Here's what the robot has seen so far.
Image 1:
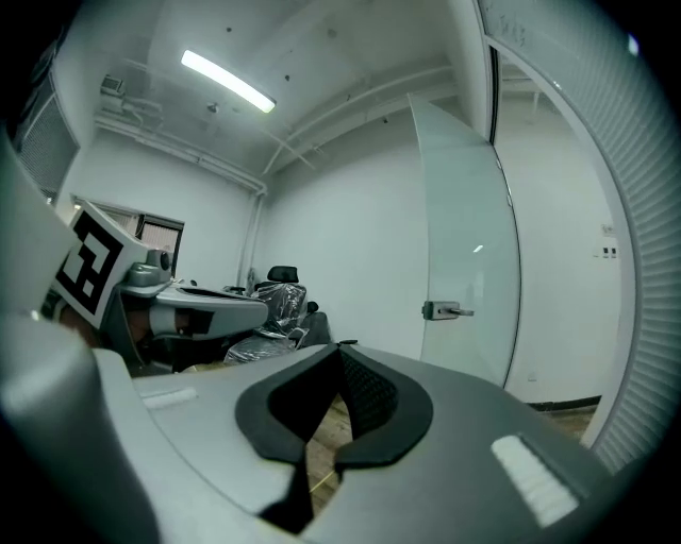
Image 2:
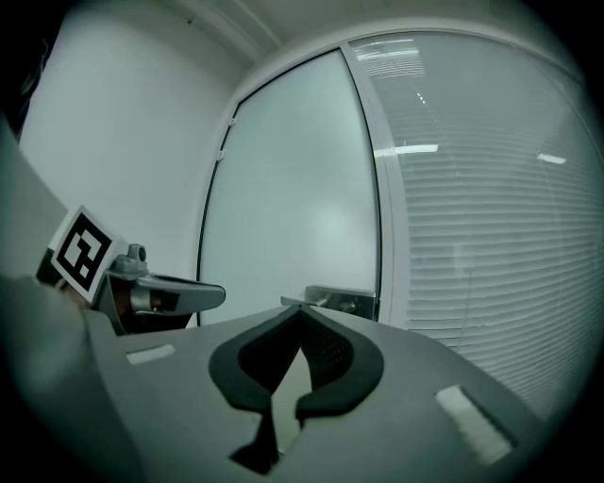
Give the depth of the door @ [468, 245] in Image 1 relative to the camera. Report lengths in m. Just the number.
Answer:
0.59
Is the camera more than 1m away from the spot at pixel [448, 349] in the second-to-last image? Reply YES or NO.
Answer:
NO.
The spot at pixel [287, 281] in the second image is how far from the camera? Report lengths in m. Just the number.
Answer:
0.40
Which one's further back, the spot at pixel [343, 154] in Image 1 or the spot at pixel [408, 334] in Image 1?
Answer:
spot at pixel [343, 154] in Image 1
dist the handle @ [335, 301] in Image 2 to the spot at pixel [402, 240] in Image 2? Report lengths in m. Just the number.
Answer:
0.19
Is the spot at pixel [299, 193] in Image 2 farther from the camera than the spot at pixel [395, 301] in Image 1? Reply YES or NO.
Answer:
NO.
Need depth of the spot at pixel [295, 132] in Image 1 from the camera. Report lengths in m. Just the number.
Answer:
1.92
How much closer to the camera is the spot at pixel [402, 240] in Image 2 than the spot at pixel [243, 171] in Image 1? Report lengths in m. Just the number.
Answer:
2.02
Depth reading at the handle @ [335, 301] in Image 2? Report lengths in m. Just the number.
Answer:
0.30
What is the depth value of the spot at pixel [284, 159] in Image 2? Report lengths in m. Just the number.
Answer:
0.48
